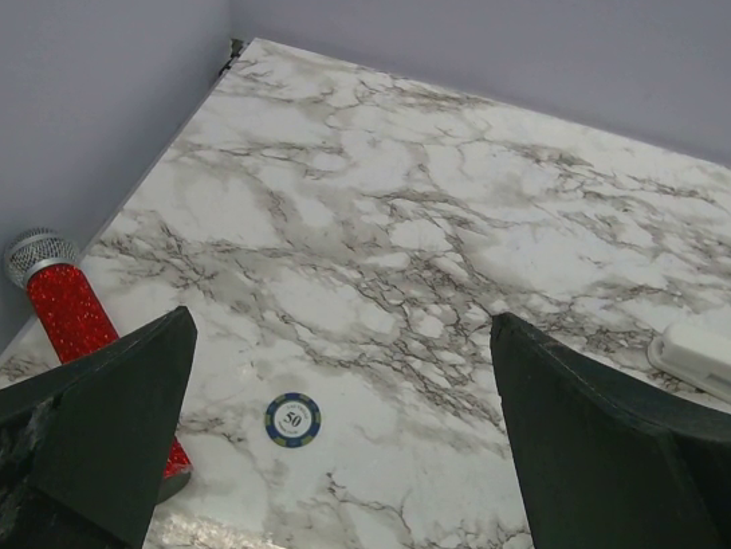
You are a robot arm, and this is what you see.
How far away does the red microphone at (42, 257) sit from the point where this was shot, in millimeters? 381 mm.
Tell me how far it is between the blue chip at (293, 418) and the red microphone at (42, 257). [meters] 0.218 m.
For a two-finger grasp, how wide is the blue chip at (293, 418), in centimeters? 4.0 cm.
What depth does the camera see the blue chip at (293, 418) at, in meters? 0.375 m.
